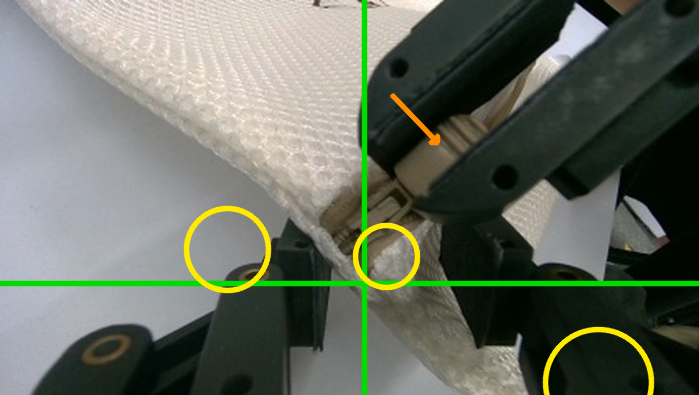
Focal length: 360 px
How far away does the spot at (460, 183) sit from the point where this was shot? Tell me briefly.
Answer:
Close to 4.8 cm.
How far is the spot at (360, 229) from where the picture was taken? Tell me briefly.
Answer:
The spot at (360, 229) sits about 7.4 cm away.
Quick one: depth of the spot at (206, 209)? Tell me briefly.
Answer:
Around 12.0 cm.
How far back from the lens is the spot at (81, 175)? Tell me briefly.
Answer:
The depth is 11.0 cm.
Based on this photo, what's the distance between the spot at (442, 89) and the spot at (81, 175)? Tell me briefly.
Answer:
My estimate is 11.3 cm.
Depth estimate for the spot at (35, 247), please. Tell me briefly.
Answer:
It's roughly 9.6 cm from the lens.
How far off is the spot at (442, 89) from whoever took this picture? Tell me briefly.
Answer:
Approximately 5.2 cm.
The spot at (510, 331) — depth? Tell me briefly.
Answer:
It's about 6.7 cm away.
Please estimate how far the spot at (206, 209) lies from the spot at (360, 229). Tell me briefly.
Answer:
Straight line: 6.7 cm.
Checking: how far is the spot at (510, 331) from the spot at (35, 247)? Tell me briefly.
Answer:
Best guess: 11.9 cm.
